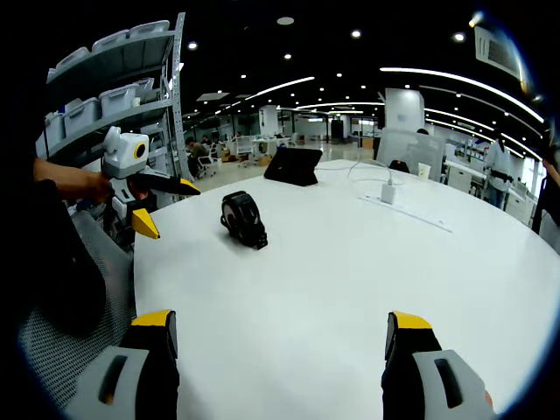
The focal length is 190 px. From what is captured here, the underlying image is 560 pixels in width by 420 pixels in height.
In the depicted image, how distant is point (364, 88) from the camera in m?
4.006

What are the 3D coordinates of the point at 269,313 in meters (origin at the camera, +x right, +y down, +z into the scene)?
(-0.015, 0.106, 0.198)

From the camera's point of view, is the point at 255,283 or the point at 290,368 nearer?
the point at 290,368

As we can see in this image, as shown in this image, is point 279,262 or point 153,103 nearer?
point 279,262

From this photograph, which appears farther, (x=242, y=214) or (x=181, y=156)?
(x=181, y=156)

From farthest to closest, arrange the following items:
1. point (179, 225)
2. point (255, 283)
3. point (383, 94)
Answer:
point (383, 94) > point (179, 225) > point (255, 283)

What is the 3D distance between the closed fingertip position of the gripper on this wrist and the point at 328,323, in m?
0.088

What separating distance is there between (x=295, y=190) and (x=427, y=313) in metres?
0.492

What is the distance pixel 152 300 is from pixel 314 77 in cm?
534.9

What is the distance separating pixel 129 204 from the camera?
0.175 m

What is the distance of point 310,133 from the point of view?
16.413 feet

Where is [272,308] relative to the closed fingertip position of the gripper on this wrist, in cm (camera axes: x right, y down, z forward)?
(-1.5, 4.0, 7.9)

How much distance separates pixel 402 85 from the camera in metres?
3.096

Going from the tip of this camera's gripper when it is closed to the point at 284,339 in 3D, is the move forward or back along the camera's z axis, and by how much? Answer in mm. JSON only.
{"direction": "forward", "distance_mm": 41}

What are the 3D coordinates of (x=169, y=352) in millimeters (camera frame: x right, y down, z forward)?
(-56, 64, 63)

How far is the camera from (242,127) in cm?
526.5

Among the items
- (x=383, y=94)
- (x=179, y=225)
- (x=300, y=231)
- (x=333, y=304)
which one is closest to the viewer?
(x=333, y=304)

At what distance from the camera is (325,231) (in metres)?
0.350

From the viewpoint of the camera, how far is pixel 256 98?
485.9 centimetres

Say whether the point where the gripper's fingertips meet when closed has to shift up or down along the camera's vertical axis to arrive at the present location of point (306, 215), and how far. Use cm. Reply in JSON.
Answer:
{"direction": "up", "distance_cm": 7.8}

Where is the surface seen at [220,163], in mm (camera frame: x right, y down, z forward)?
(-1762, -1697, 4866)

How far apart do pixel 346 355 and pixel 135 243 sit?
1.596 feet

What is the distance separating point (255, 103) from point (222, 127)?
1.304 m

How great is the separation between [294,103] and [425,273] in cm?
601.0

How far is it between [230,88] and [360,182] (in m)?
5.291

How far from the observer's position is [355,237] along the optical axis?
0.326 metres

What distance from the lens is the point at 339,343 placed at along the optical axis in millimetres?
156
